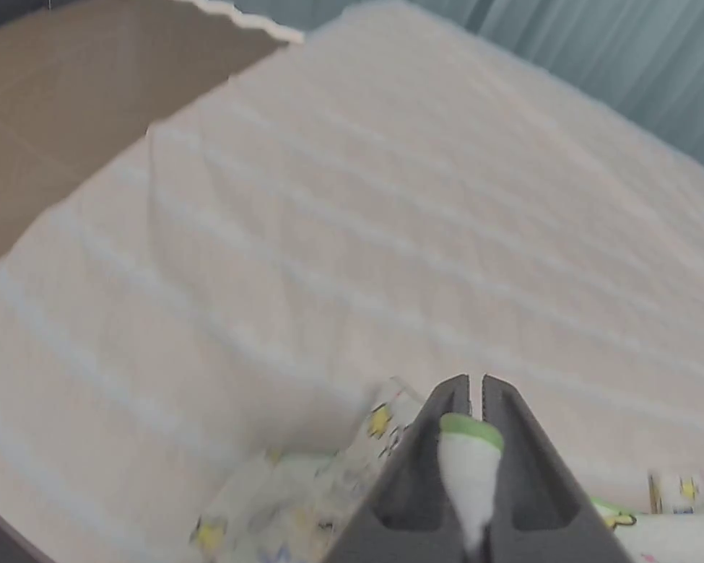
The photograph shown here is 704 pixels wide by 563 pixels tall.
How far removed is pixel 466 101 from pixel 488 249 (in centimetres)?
35.3

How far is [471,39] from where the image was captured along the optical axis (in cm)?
84.7

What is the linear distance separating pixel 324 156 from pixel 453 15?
1042 mm

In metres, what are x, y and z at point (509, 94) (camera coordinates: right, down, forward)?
(0.318, -0.392, 0.670)

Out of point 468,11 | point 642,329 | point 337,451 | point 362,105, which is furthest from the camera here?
point 468,11

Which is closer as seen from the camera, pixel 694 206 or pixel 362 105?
pixel 362 105

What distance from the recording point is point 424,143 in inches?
19.19

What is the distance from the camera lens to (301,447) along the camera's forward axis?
0.26 meters

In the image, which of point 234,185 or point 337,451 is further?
point 234,185

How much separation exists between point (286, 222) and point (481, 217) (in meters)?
0.23

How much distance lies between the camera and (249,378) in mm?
276

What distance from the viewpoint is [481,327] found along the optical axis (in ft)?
1.11

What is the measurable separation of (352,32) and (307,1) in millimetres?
858

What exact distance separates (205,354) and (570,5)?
1.37 metres

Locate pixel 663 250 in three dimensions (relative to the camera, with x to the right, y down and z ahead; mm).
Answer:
(509, -27, 480)

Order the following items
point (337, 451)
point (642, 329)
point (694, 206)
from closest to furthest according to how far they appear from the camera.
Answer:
point (337, 451) → point (642, 329) → point (694, 206)

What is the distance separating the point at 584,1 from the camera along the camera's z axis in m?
0.83

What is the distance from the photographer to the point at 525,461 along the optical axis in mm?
67

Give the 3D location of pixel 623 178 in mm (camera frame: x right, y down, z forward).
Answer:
(531, -188, 589)

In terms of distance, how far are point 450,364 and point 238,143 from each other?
0.32 meters

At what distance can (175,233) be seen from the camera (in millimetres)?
326

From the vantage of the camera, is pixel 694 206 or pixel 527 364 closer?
pixel 527 364

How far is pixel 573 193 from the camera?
51.0 cm
